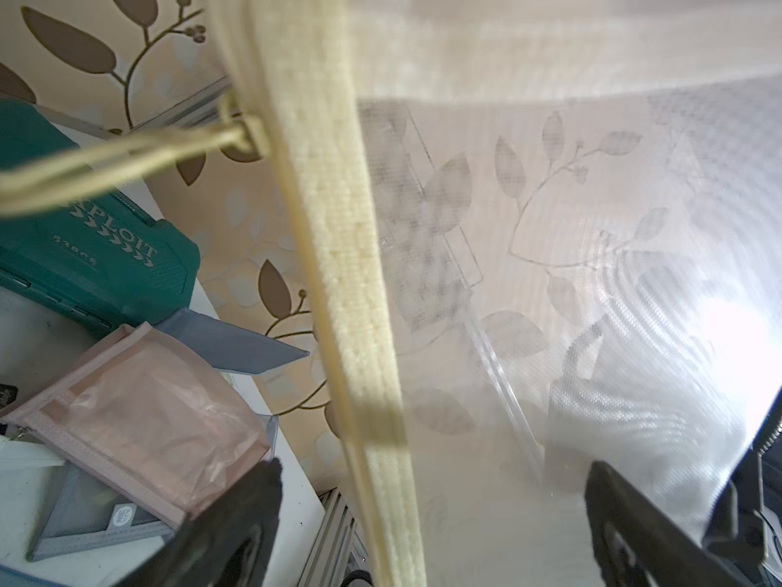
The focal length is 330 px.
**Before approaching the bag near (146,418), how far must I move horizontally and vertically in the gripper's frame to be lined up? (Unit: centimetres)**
The alignment correction needed for the bag near (146,418) in gripper coordinates is 28.7 centimetres left and 16.6 centimetres down.

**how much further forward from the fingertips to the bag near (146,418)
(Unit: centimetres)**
Only counting the approach direction, the bag near (146,418) is forward of the fingertip plane by 17.7 centimetres.

